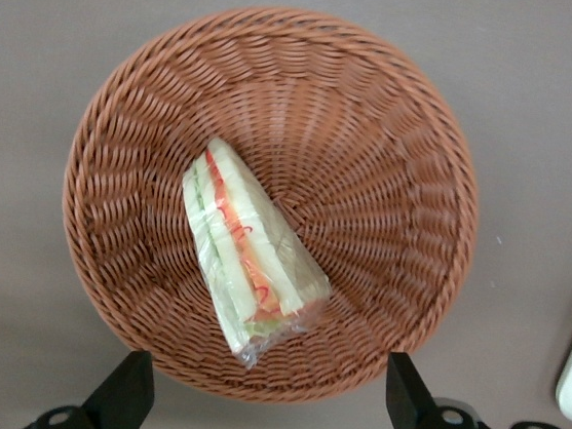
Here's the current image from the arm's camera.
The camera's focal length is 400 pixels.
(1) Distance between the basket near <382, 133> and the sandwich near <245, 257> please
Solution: Roughly 0.147m in a straight line.
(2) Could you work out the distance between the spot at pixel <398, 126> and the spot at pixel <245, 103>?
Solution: I'd say 0.114m.
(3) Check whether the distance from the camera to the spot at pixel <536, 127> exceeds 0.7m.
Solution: no
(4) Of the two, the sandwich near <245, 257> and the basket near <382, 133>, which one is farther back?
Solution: The basket is farther.
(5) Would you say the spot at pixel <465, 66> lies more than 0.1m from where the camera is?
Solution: yes
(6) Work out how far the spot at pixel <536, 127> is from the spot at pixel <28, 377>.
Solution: About 0.509m apart.
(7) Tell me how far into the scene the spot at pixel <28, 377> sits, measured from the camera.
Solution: 0.388m.
